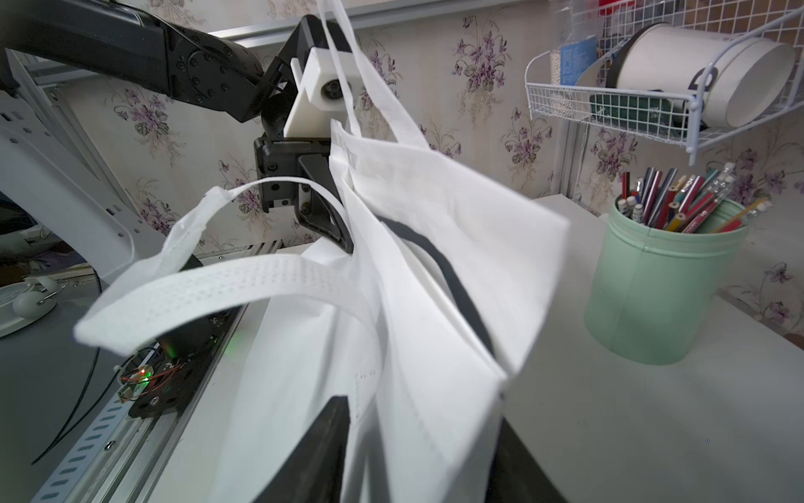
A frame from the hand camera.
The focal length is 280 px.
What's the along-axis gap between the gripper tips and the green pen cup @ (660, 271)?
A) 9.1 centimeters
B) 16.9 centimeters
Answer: B
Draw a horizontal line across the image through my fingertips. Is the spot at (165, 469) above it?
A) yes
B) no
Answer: B
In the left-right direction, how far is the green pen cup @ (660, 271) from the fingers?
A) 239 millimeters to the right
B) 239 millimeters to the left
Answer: A
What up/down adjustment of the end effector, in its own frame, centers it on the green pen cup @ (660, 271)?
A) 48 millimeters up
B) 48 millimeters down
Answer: B
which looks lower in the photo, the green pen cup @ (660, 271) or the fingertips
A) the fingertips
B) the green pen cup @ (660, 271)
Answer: A
